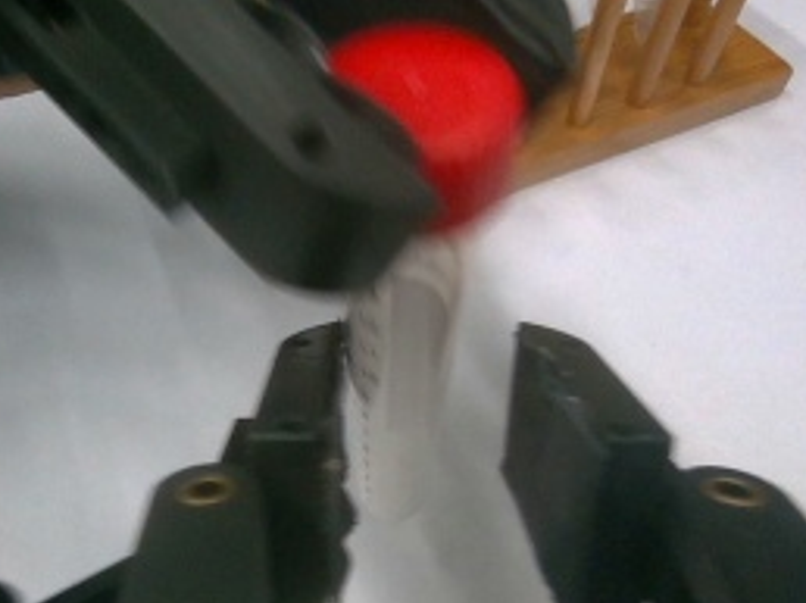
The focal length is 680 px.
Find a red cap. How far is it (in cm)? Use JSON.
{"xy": [429, 73], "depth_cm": 7.1}
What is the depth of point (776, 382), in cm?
22.6
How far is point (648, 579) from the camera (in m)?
0.077
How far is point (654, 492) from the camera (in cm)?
7.3
